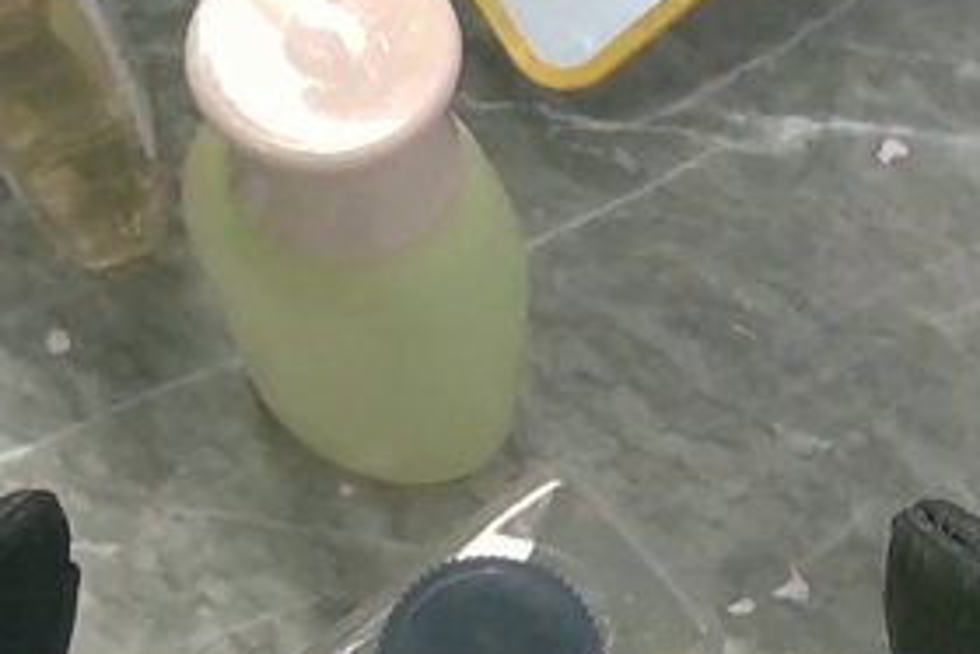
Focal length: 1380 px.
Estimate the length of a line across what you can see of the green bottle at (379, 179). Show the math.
True size ≈ 6.5 cm
Edges: (188, 190), (496, 173)
Size in the image = sqrt((496 - 188)^2 + (190 - 173)^2) = 308 px
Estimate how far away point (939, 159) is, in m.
0.44
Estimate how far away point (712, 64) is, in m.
0.45
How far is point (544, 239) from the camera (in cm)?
42.8
